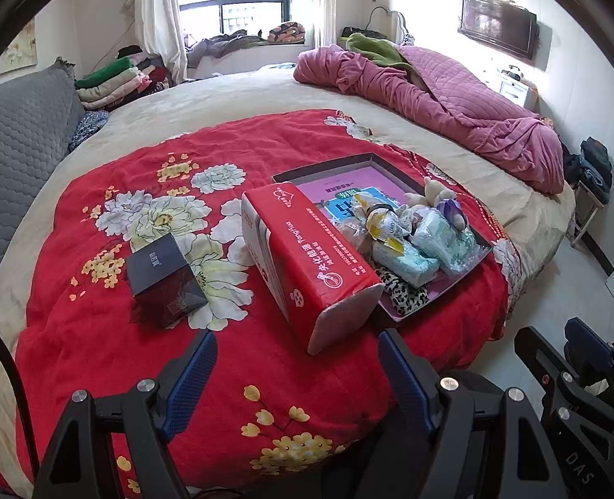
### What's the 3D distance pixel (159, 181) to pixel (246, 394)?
Roughly 18.7 inches.

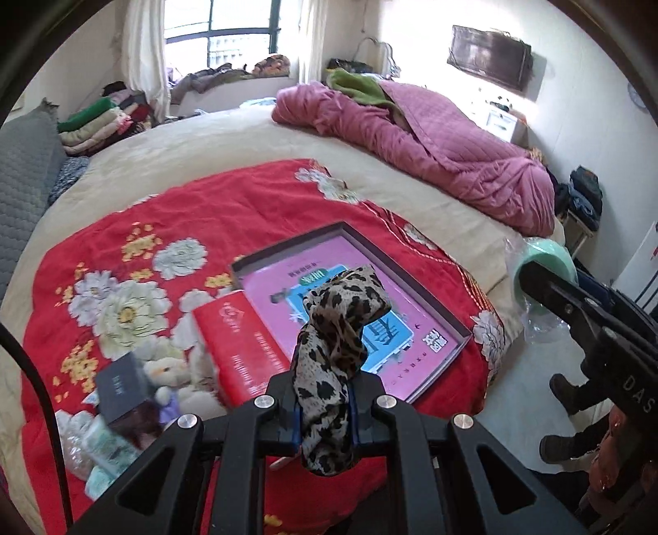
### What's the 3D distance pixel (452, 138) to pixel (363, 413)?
Roughly 35.5 inches.

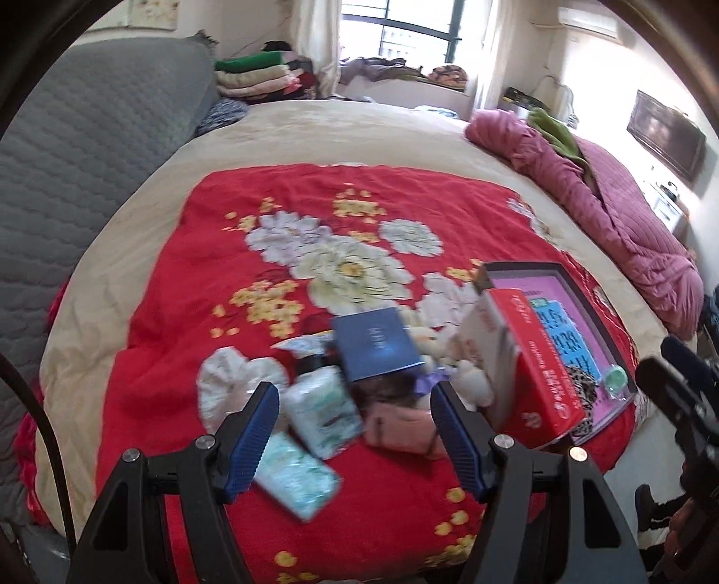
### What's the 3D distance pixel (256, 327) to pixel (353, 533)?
Roughly 10.1 inches.

